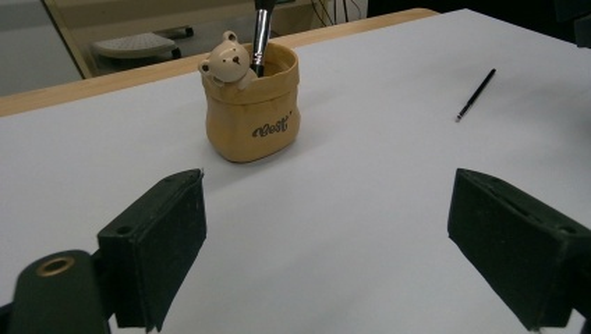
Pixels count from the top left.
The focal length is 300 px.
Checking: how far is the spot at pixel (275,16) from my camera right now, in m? Approx. 2.001 meters
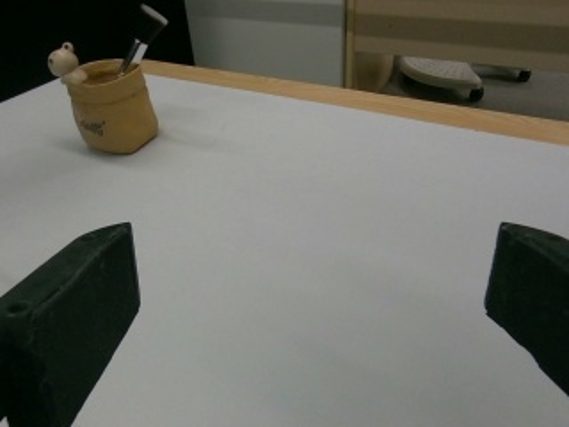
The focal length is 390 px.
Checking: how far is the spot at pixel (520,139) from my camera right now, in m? Approx. 0.373 meters
